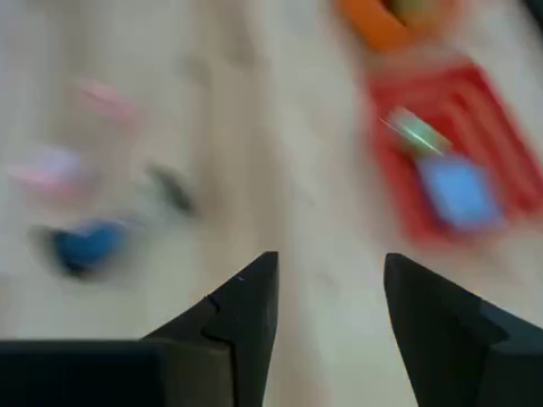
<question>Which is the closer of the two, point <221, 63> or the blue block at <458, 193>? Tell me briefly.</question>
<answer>Should be the blue block at <458, 193>.</answer>
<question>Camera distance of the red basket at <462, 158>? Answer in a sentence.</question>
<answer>The camera is 11.9 in from the red basket at <462, 158>.</answer>
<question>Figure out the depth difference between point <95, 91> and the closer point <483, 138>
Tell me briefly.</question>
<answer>By about 2.1 in.</answer>
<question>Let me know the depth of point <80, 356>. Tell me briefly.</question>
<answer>About 1.4 in.</answer>
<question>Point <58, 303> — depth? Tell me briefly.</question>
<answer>Maybe 11.3 in.</answer>
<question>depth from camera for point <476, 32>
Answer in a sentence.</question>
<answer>It's roughly 15.8 in from the lens.</answer>
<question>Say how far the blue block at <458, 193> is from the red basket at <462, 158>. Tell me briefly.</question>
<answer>Somewhere around 1.4 in.</answer>
